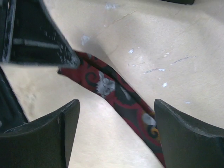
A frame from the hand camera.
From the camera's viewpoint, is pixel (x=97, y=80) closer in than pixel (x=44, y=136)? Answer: no
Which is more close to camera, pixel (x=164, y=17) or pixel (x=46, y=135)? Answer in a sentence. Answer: Looking at pixel (x=164, y=17) and pixel (x=46, y=135), the camera sits closer to pixel (x=46, y=135).
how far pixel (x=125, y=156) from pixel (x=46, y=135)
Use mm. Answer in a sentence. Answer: distance from pixel (x=125, y=156) to pixel (x=46, y=135) is roughly 166mm
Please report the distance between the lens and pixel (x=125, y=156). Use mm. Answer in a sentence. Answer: The depth of pixel (x=125, y=156) is 219mm.
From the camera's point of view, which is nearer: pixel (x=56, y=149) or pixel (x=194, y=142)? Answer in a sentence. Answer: The nearer to the camera, of pixel (x=56, y=149) and pixel (x=194, y=142), is pixel (x=194, y=142).
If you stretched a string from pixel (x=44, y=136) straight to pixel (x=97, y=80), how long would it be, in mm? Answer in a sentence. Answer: Between pixel (x=44, y=136) and pixel (x=97, y=80), the distance is 146mm.
